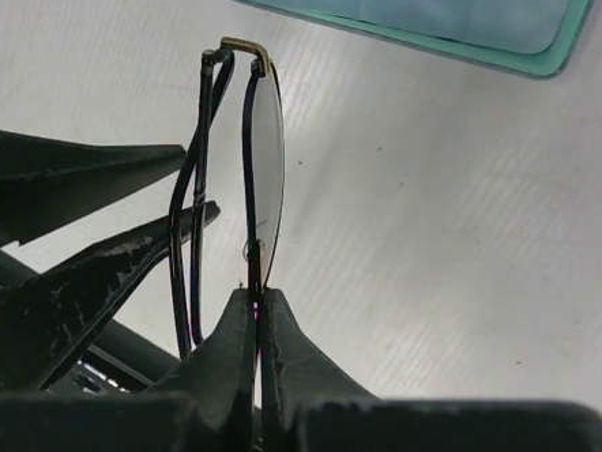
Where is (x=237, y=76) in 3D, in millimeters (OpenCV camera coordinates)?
(-34, -79, 281)

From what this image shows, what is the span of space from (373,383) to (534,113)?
0.529ft

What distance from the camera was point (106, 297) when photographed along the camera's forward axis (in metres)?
0.120

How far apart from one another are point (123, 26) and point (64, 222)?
177 millimetres

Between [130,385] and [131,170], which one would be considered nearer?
[131,170]

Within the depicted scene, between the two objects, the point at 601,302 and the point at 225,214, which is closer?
the point at 601,302

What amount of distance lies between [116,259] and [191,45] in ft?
0.623

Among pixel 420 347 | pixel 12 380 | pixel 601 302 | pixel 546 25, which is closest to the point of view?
pixel 12 380

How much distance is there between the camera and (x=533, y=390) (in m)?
0.275

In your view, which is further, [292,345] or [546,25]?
[546,25]

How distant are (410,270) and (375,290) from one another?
0.022 metres

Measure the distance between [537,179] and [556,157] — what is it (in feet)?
0.040

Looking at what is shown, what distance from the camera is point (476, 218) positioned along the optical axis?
265 millimetres

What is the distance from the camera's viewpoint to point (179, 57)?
28.8cm

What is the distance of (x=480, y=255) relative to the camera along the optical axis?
0.878ft

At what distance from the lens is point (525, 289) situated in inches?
10.44

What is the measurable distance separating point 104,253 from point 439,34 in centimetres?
18.8

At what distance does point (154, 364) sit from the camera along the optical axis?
33.9cm

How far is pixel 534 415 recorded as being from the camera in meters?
0.034

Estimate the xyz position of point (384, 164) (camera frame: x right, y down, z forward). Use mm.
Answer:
(42, -31, 271)

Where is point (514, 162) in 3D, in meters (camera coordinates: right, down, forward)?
(0.099, -0.029, 0.255)

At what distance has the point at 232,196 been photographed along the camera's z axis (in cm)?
29.7

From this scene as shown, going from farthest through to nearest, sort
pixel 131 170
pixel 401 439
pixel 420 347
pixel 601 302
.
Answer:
pixel 420 347, pixel 601 302, pixel 131 170, pixel 401 439
